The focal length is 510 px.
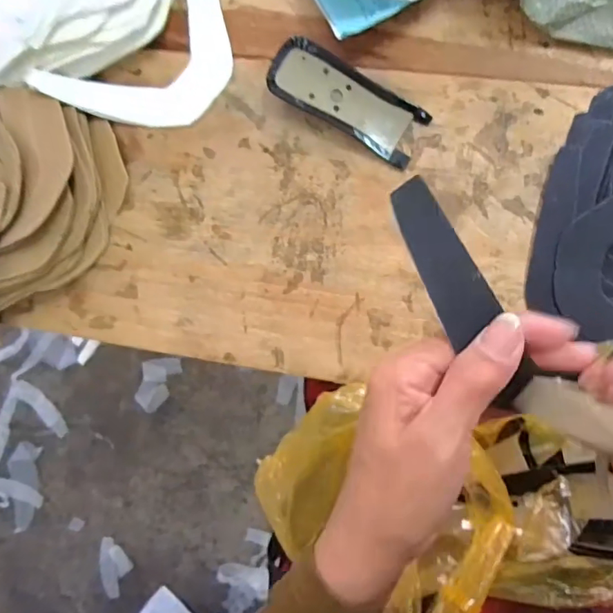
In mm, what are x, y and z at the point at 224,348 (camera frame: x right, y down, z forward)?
(-60, 33, 400)

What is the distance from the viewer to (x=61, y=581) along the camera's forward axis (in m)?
1.271

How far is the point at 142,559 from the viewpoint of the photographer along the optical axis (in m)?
1.202

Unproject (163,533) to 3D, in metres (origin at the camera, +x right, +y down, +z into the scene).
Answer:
(-0.319, 0.529, 1.213)

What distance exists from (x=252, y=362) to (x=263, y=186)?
13.5 cm

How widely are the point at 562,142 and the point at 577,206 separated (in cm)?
5.1

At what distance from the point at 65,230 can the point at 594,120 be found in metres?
0.387

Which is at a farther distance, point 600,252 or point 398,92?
point 398,92

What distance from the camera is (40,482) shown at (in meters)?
1.285

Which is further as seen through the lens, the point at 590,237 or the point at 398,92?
the point at 398,92

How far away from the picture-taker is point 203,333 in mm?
407

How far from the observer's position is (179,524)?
121.2cm

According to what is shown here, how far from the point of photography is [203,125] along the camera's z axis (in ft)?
1.373

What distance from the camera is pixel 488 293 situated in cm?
19.9

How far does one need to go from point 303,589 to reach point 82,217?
12.54 inches

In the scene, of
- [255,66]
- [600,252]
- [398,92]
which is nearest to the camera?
[600,252]

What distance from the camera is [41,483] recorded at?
4.206ft

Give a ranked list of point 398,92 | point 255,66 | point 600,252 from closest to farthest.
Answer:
point 600,252
point 398,92
point 255,66

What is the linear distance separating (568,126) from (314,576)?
0.328 meters

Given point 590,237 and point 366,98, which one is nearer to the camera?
point 590,237

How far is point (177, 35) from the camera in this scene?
0.426 metres

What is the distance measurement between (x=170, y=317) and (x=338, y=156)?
0.590 ft

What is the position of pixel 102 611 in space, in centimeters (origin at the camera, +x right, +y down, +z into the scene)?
(-44.9, 69.4, 119.9)
